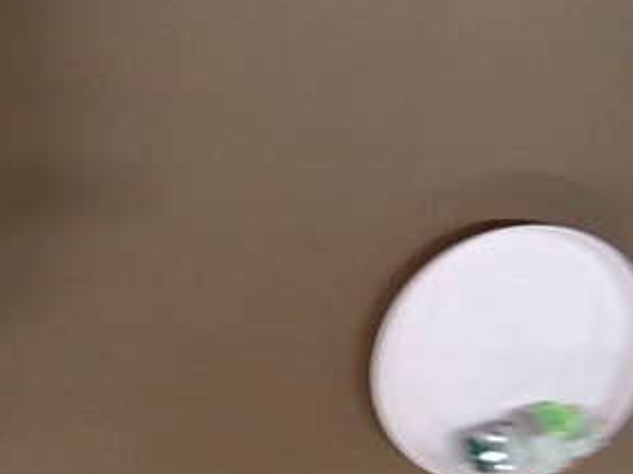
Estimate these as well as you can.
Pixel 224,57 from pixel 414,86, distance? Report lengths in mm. roughly 115 mm
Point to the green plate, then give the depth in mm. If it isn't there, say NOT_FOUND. NOT_FOUND
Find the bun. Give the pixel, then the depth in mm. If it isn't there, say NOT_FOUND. NOT_FOUND
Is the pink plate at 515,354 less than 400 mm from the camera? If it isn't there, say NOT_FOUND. nope
